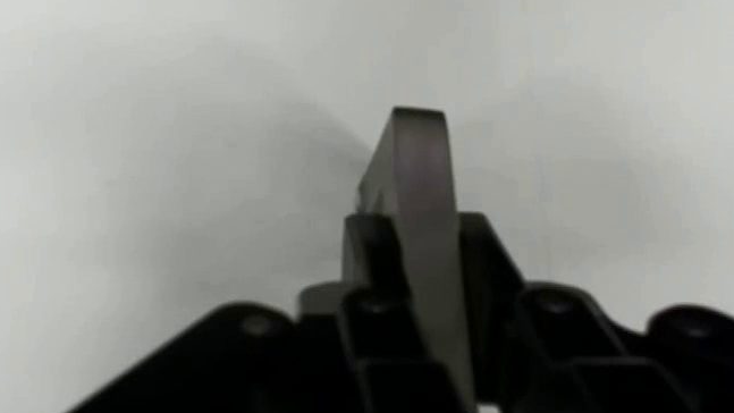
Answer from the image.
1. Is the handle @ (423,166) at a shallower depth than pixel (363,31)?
yes
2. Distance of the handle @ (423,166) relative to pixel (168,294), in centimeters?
Around 6.2 centimeters, point to point.
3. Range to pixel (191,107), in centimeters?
The camera is 20.1 centimeters from pixel (191,107).
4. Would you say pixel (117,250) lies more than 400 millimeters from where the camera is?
no
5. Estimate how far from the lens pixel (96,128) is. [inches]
7.6 inches from the camera.
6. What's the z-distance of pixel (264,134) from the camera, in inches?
Around 8.0 inches.
